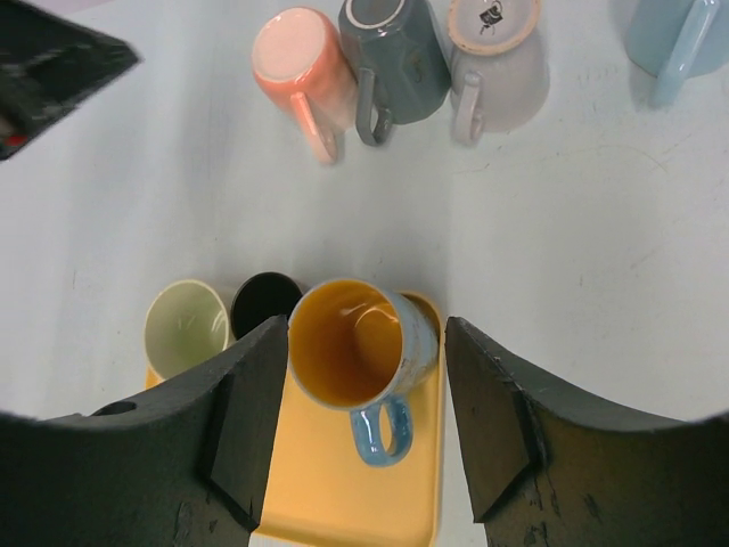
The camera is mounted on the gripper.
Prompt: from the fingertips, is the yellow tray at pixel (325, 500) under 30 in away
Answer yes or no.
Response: Yes

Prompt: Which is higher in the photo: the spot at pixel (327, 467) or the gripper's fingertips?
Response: The gripper's fingertips

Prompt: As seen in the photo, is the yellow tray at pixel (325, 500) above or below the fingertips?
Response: Below

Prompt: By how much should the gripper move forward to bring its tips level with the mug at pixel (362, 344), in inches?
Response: Around 4.7 in

